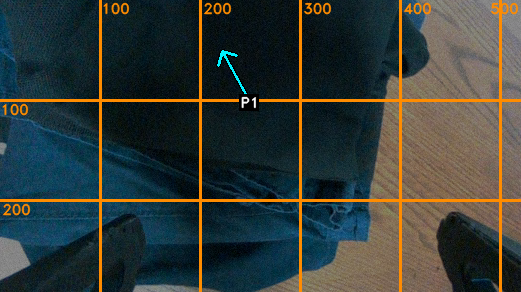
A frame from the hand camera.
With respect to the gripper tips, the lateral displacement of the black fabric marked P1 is 3.6 cm to the left.
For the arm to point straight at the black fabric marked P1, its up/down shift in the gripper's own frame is 3.1 cm up.
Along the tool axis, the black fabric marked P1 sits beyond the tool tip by 9.3 cm.
